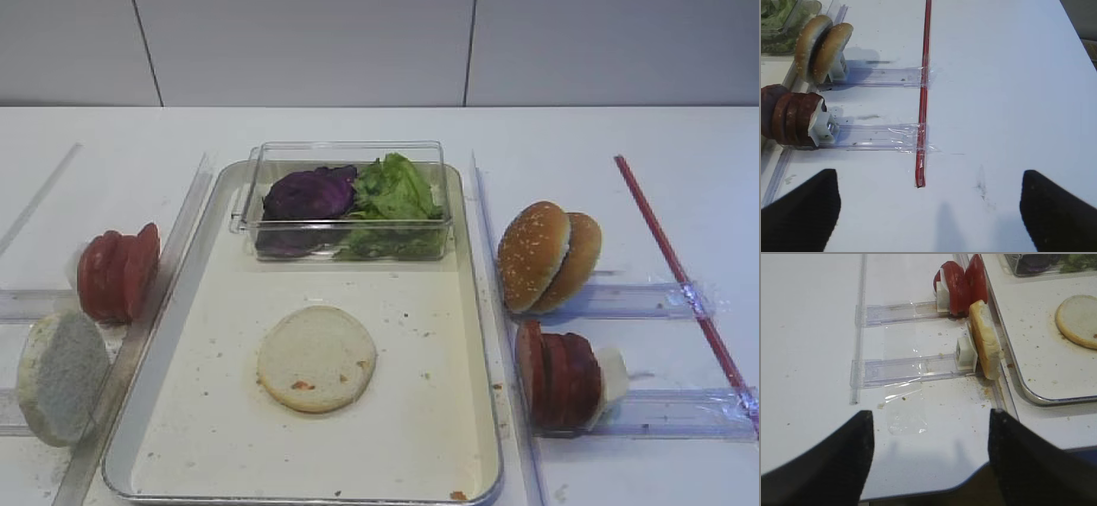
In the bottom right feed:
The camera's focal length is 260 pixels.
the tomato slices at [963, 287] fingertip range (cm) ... 26.0
